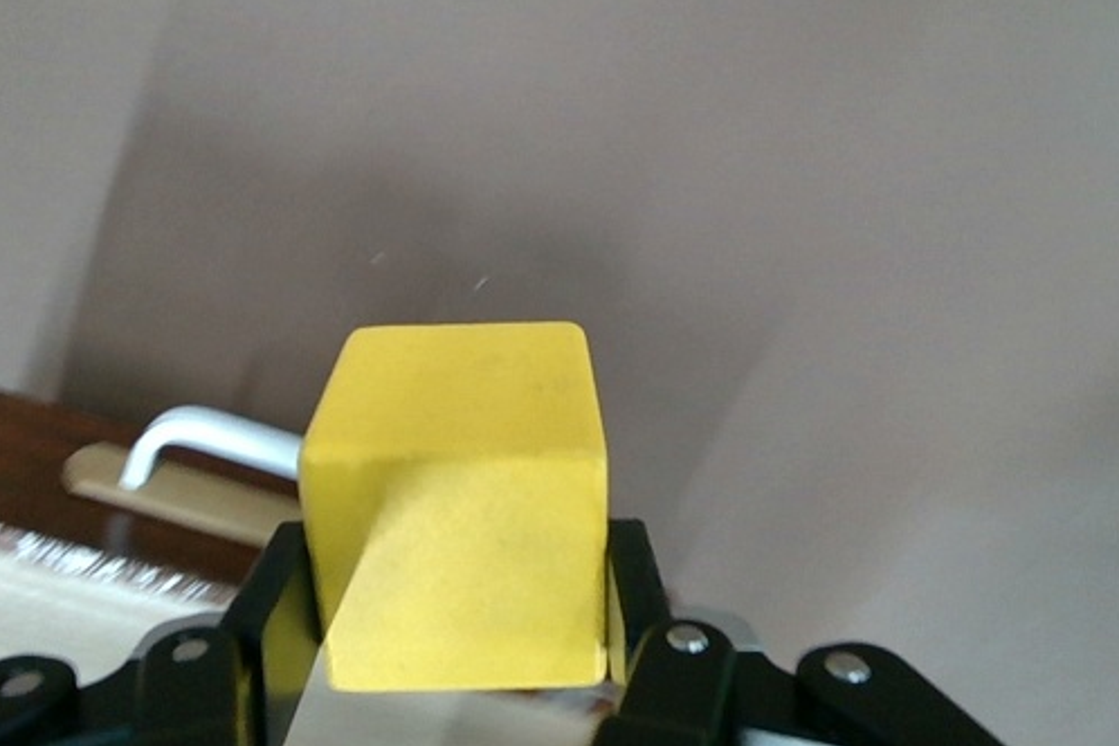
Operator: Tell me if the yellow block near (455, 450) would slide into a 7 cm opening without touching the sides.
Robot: yep
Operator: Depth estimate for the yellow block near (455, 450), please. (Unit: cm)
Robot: The yellow block near (455, 450) has a depth from the camera of 13.7 cm.
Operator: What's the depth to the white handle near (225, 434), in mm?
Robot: The depth of the white handle near (225, 434) is 314 mm.
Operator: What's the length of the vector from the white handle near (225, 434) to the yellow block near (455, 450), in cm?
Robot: In the real scene, the white handle near (225, 434) and the yellow block near (455, 450) are separated by 20.4 cm, point to point.
